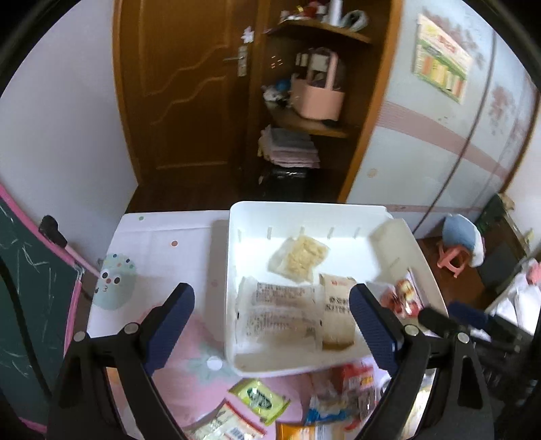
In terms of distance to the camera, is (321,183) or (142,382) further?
(321,183)

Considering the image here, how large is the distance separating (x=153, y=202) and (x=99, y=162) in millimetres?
531

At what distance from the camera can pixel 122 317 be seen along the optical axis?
0.25 meters

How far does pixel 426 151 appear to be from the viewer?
2.465ft

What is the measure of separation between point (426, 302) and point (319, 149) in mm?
944

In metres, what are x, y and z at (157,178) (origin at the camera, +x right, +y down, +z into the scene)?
(-0.847, -0.390, 1.378)

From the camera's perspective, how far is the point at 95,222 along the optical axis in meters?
0.83

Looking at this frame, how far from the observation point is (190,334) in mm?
257

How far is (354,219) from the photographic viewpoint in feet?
1.21

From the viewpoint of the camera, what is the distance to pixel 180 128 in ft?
3.75

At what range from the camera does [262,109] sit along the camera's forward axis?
1.12 m

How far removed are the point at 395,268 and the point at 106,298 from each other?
0.53m

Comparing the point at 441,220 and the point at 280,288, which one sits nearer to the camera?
the point at 280,288

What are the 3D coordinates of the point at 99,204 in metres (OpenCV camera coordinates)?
(-0.941, -0.140, 0.866)

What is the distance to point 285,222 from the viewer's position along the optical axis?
1.171ft

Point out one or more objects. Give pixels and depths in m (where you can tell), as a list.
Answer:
- green pack (258, 401): 0.194 m
- pastel patterned cloth (162, 243): 0.357 m
- wooden door (186, 84): 0.935 m
- white tray (233, 270)
- chalkboard (30, 304)
- whitish printed pack (277, 311): 0.250 m

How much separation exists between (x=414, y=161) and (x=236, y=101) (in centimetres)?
104.8

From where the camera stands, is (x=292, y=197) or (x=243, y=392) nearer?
(x=243, y=392)
